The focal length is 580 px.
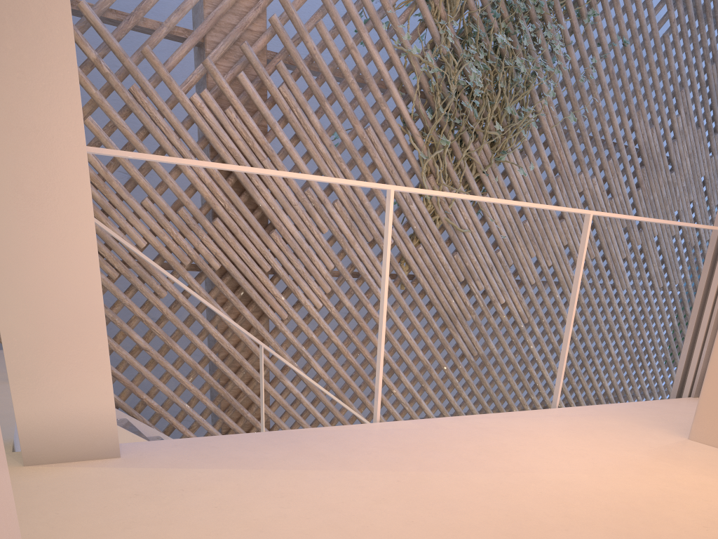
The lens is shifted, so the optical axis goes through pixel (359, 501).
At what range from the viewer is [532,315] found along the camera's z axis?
3512 mm

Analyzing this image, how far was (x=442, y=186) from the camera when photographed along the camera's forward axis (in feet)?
9.04

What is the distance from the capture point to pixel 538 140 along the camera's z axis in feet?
9.84

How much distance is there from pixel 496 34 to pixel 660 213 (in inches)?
71.9

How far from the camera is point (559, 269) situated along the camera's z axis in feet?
11.2

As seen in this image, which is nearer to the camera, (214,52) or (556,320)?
(214,52)

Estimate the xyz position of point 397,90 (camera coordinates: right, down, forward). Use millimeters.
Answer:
(168, -1775, 2495)

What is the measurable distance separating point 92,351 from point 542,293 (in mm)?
3057

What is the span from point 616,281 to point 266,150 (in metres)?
2.50

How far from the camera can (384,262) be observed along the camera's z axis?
4.00 ft

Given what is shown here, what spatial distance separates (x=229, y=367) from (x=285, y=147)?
91cm

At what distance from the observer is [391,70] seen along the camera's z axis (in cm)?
383

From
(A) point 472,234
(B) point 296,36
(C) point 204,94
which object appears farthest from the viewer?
(A) point 472,234

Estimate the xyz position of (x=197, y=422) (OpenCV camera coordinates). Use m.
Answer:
(-0.72, -0.35, 2.56)

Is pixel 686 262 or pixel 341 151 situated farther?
pixel 686 262

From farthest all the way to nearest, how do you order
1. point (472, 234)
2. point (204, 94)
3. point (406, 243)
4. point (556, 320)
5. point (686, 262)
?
1. point (686, 262)
2. point (556, 320)
3. point (472, 234)
4. point (406, 243)
5. point (204, 94)

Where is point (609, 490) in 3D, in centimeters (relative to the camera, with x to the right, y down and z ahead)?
(43, -2, 98)

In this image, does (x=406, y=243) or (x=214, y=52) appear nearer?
(x=214, y=52)

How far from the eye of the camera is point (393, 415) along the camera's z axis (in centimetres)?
310

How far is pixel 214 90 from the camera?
216 cm

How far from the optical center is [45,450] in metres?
0.95

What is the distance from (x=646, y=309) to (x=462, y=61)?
2.17m

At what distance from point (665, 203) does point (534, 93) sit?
1.41 m
